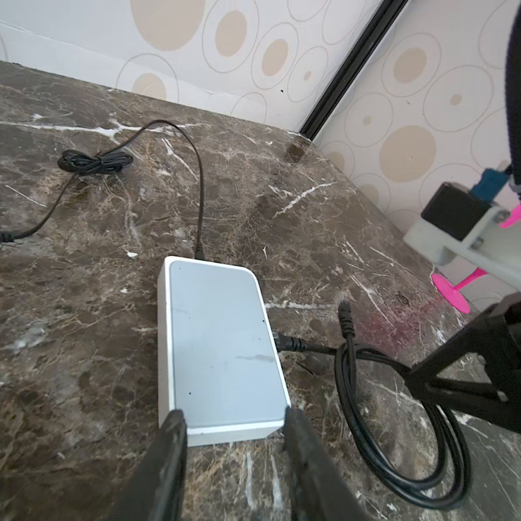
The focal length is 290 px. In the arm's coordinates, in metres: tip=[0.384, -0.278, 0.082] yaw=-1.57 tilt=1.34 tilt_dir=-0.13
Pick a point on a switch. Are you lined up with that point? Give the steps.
Switch: pixel (217, 352)
Spot straight below the gripper: (157, 484)
Error right in the picture ≈ 0.016 m
Error up in the picture ≈ 0.055 m
Picture right, in the arm's axes = (cos(yaw), sin(yaw)) = (cos(-1.57), sin(-1.57)) = (0.001, -1.000)
Picture up, in the arm's axes = (-sin(yaw), cos(yaw)) = (1.000, 0.001)
Move = error right * picture right + error up * picture up = 0.016 * (0.001, -1.000) + 0.055 * (1.000, 0.001) = (0.055, -0.016) m
Goal = tip + move = (0.384, -0.278) + (0.055, -0.016) = (0.439, -0.294) m
Distance to move = sqrt(0.055^2 + (-0.016)^2) = 0.057 m
Lined up (within 0.02 m)? 0.057 >= 0.02, so no
